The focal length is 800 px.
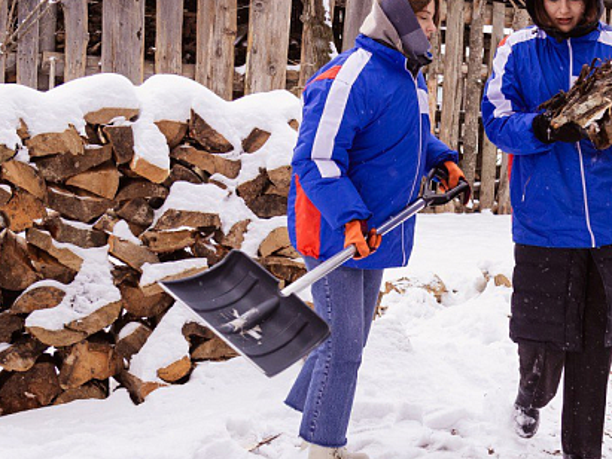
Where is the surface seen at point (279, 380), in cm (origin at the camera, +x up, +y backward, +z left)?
(-73, -390, 12)

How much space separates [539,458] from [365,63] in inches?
66.8

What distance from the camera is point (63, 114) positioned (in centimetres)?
378

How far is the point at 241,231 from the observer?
409 cm

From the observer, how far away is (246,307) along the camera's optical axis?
2584 millimetres

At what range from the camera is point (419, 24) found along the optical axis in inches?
107

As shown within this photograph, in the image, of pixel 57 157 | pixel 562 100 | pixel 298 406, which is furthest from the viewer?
pixel 57 157

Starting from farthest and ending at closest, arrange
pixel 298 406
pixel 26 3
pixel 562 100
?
1. pixel 26 3
2. pixel 298 406
3. pixel 562 100

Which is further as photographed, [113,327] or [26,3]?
[26,3]

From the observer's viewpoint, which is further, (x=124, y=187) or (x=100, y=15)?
(x=100, y=15)

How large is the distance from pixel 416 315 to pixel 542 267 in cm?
220

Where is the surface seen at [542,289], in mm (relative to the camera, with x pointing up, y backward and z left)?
(-220, -2834, -860)

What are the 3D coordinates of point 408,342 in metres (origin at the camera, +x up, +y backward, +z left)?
(-0.60, -4.24, -0.55)

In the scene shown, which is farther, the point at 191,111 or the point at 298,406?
the point at 191,111

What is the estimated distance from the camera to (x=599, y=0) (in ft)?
8.98

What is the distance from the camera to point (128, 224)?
3959 millimetres

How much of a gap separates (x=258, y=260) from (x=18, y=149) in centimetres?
122

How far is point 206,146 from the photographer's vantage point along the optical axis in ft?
13.4

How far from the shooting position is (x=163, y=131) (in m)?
3.93

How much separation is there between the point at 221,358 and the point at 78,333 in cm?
70

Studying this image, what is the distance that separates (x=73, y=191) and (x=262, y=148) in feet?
3.08

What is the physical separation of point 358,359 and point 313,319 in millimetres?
381

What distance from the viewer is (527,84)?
2887mm
